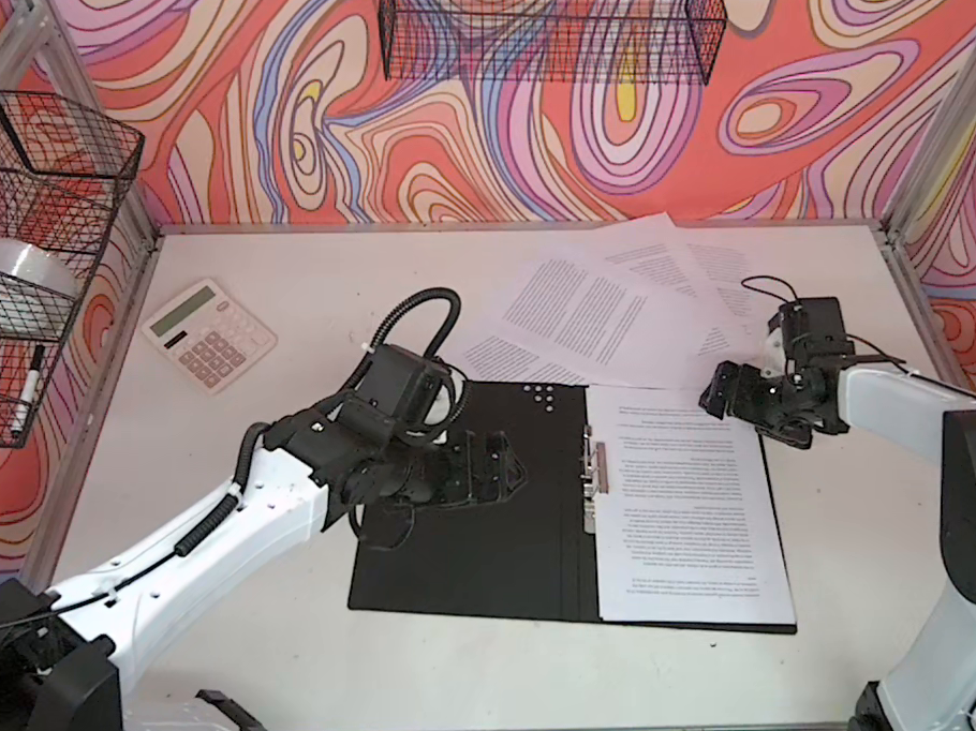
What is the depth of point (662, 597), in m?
0.869
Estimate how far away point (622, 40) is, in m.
1.045
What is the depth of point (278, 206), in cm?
124.6
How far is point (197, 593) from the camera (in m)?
0.481
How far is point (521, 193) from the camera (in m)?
1.242
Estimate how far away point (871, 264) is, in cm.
121.6
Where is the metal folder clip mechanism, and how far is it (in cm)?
(595, 452), 96.8 cm
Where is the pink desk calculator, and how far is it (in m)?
(205, 329), 1.079 m
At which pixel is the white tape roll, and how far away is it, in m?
(20, 268), 0.750 m
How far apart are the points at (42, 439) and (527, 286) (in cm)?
67.1
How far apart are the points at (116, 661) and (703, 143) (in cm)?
101.6
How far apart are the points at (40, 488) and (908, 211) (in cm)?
130.7
